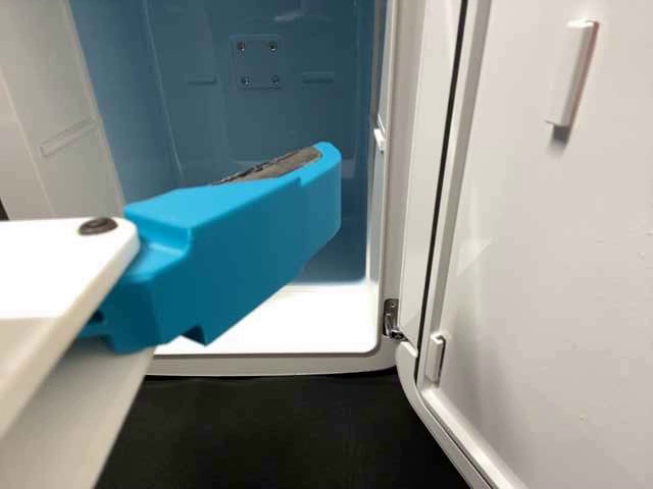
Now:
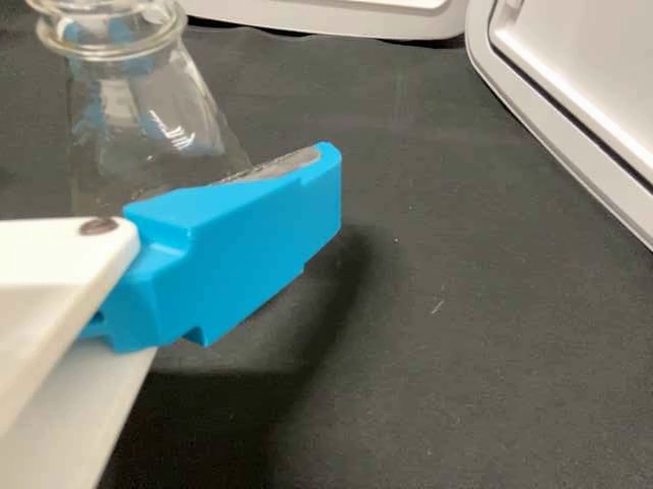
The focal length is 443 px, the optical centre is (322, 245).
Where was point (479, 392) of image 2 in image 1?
out of view
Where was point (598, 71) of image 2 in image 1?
[519, 472]
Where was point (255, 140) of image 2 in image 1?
out of view
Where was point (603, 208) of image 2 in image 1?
out of view
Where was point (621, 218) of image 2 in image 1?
out of view
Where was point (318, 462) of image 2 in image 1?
out of view
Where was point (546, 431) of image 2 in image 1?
out of view
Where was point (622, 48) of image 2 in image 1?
[534, 463]
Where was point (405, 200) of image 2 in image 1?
out of view
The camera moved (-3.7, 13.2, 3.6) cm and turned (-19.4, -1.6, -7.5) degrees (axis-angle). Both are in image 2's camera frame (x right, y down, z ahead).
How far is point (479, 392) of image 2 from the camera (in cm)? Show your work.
Match in image 1: out of view, so can't triangulate
Depth by eye ≈ 16.6 cm
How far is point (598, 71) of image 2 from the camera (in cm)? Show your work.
Match in image 1: (519, 472)
Lens distortion: small
With the camera's turn undone = (519, 472) rotated by (19.4, 1.6, 7.5) degrees = (492, 328)
Disparity in y = 328 − 71 = 257 px
Pixels from centre = 328 − 245 = 83 px
Depth = (focal length × move down − pixels from centre × move ahead) / disparity = (443 × 13.2 − 83 × 3.6) / 257 = (5847.6 − 298.8) / 257 = 5548.8 / 257 = 21.6 cm
